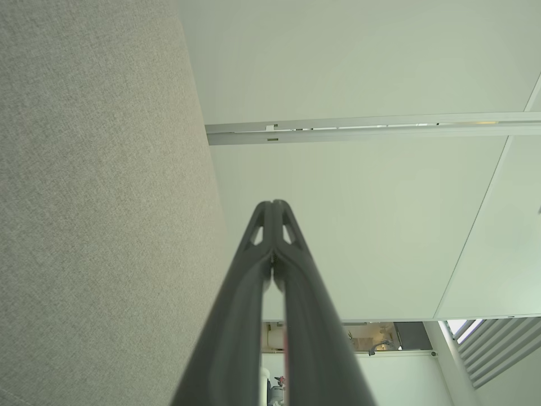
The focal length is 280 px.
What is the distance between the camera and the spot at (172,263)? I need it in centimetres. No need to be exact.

35

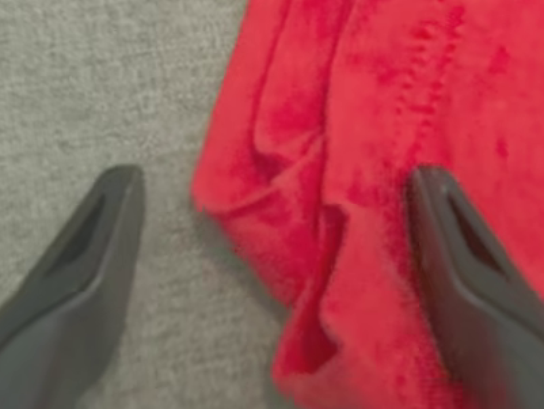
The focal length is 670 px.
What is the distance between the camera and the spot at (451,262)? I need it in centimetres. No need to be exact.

9

